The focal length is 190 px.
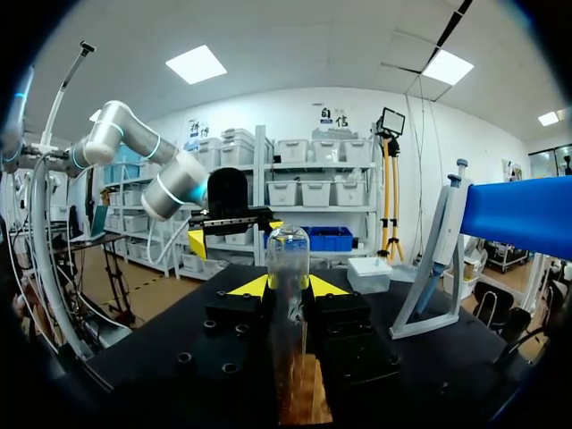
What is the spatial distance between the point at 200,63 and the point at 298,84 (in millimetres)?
1333

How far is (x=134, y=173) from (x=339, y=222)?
3357 mm

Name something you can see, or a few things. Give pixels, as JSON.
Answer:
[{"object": "test tube", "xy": [286, 259]}]

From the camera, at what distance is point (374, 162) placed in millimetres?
1684

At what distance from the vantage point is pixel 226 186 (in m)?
0.29

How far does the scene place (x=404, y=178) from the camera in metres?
2.12

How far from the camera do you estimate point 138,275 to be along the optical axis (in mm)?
1899

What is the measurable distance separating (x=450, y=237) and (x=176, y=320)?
1.655ft

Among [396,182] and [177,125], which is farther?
[177,125]

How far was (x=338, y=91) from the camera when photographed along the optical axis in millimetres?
2210

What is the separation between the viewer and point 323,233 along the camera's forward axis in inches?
79.67

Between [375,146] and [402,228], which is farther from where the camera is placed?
[402,228]

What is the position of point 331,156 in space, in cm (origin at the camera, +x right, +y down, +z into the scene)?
(40.5, -50.8, 177.4)

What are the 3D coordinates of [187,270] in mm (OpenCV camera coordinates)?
(-1319, 793, 2080)

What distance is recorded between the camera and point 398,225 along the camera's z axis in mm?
2142

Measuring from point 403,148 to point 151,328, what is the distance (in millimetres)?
2794

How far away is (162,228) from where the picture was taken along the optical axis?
2030 mm

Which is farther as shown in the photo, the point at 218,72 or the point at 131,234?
the point at 131,234
